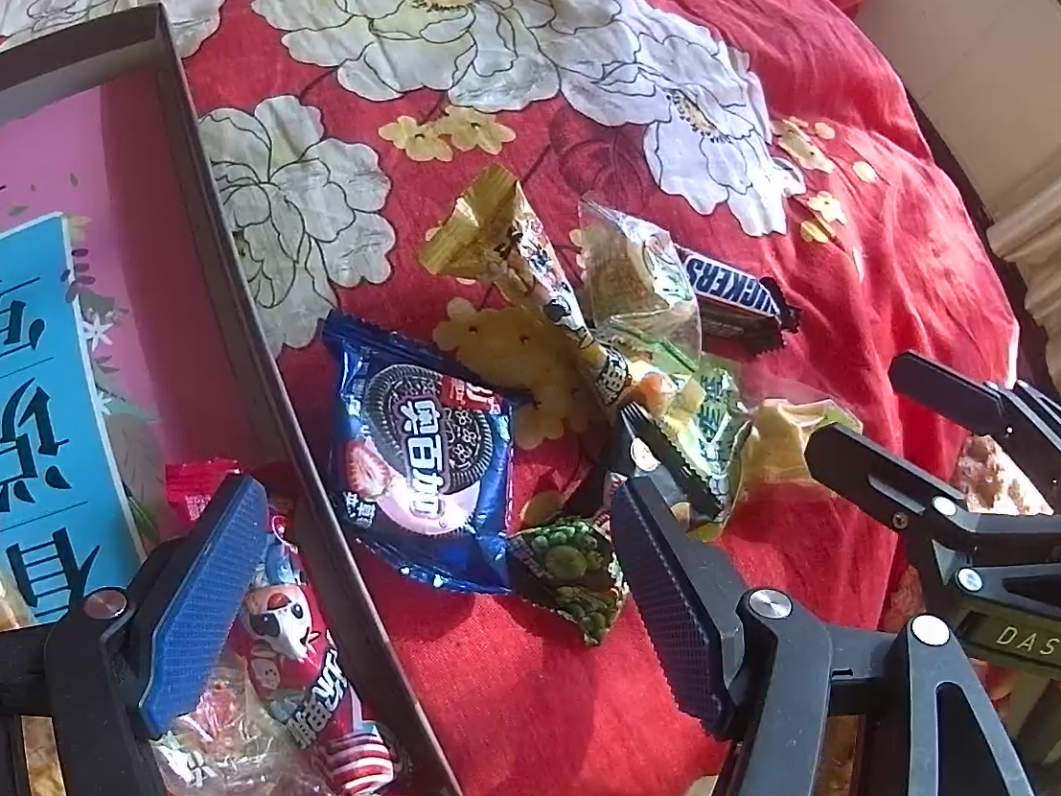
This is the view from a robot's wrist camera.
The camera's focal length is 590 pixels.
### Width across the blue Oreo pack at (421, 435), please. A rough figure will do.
5 centimeters

